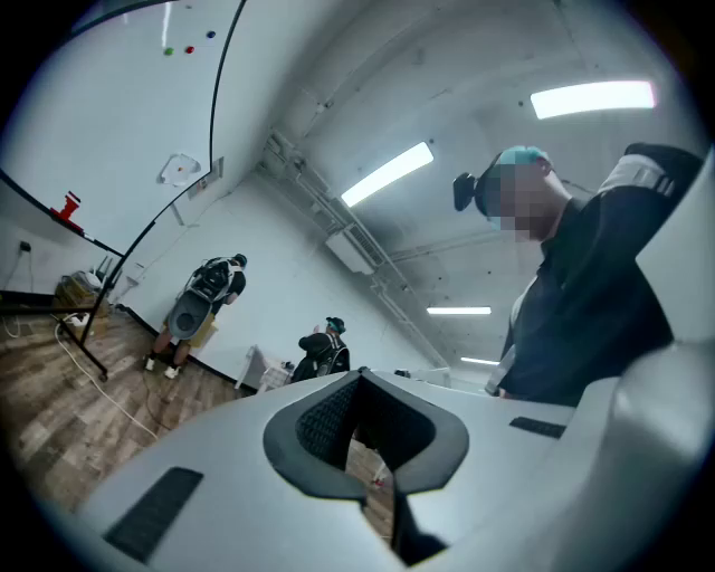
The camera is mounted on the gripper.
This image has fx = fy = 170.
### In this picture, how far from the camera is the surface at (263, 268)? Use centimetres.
252.6 cm

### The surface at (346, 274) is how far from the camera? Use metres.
3.529 m

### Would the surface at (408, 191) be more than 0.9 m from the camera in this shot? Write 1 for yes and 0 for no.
1

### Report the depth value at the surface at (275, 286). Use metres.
2.634 m

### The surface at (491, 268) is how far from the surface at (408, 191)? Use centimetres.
188.6 cm

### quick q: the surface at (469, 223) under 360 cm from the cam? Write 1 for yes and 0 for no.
1

